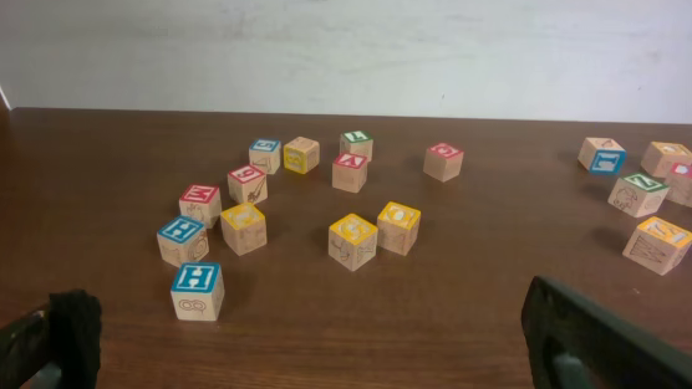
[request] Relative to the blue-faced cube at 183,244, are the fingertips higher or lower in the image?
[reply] In the image, the fingertips appear lower than the blue-faced cube at 183,244.
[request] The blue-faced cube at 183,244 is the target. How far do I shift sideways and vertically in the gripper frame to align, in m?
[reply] Move 0.095m to the left and 0.132m down.
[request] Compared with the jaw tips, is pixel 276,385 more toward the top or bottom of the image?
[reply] Pixel 276,385 is closer to the bottom edge than the jaw tips.
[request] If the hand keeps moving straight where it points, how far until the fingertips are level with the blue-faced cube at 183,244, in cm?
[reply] Something like 19.9cm.
